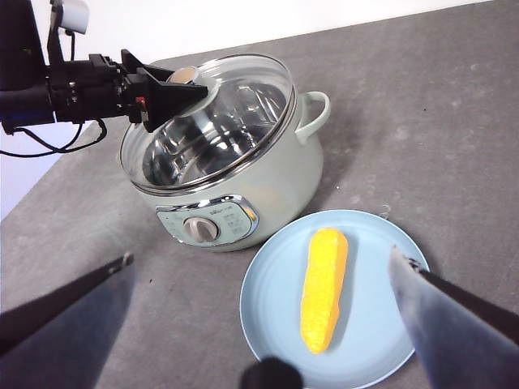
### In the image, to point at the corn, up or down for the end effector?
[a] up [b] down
b

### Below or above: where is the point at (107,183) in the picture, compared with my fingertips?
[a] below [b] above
b

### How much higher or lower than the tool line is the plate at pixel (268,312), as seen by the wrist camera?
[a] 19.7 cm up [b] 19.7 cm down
b

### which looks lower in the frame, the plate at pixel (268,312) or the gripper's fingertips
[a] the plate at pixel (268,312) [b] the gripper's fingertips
a

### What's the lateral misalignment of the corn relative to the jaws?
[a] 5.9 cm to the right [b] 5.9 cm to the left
a

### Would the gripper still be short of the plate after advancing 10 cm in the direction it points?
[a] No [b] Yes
b

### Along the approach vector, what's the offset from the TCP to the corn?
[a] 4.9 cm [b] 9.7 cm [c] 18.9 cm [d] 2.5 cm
c

